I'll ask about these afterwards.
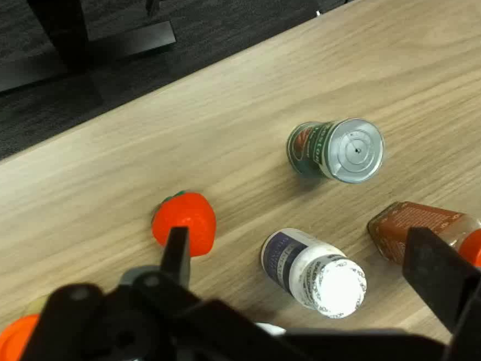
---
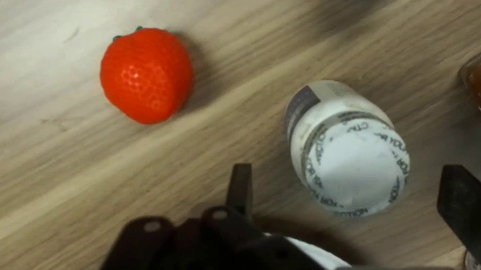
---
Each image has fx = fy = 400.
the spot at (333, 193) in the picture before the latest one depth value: 0.346 m
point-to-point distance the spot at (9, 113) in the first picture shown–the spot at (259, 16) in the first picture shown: 0.868 m
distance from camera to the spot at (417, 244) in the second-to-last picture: 0.153 m
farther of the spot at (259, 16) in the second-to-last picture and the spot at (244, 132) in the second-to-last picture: the spot at (259, 16) in the second-to-last picture
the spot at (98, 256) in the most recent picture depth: 0.257 m
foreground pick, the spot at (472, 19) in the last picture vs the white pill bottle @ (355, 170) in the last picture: the white pill bottle @ (355, 170) in the last picture
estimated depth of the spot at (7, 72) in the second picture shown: 0.228 m
